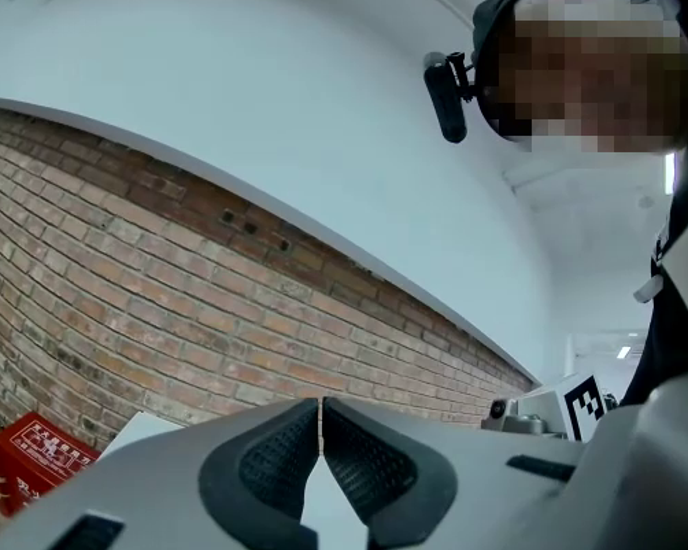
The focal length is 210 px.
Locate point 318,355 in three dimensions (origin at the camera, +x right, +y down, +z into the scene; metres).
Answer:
(-0.084, 0.275, 0.667)

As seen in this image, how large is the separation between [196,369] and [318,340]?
1.301ft

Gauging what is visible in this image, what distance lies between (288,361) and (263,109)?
81.7cm

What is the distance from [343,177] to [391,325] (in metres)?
0.593

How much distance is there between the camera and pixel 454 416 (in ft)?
3.356

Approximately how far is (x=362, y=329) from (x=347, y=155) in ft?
2.057

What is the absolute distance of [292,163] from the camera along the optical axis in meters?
0.567

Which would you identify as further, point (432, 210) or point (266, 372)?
point (432, 210)

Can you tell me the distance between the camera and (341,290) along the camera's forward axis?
2.466 ft

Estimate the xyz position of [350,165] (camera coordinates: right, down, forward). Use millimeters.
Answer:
(25, -371, 672)

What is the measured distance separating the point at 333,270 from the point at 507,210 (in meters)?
1.604

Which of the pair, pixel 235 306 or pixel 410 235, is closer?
pixel 235 306

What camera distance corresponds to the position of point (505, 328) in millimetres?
1152

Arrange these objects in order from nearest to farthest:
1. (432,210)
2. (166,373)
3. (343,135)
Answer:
(166,373)
(343,135)
(432,210)

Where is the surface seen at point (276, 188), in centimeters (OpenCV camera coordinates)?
(-17.9, -23.8, 53.1)

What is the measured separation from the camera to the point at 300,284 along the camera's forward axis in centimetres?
67.6

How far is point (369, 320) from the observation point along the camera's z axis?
2.603 ft

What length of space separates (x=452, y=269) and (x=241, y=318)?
86.1cm

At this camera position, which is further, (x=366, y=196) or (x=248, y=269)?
(x=366, y=196)

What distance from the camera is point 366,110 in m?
0.773

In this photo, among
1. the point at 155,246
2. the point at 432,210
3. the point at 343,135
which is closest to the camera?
the point at 155,246

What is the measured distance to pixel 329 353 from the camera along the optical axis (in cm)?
68.9

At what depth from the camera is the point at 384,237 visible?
69.5cm
